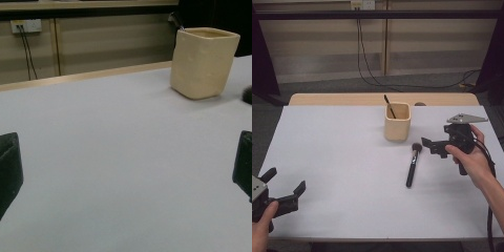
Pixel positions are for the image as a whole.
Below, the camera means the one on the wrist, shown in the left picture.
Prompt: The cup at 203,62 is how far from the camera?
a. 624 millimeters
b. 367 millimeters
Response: b

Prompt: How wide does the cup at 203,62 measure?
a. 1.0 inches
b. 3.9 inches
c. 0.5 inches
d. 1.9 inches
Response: b

